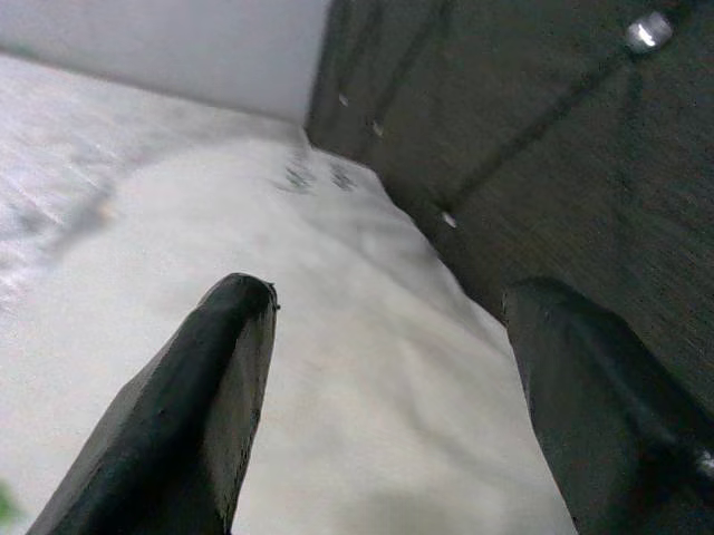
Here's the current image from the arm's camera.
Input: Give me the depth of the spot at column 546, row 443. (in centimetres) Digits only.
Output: 8.4
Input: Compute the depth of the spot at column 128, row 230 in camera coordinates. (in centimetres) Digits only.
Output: 25.9
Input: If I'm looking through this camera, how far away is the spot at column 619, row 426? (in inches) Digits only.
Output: 2.4
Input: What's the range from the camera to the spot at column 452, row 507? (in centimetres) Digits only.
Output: 15.1
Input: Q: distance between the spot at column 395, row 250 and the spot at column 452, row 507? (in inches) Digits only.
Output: 7.0
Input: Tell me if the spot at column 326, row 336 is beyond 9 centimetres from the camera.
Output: Yes.
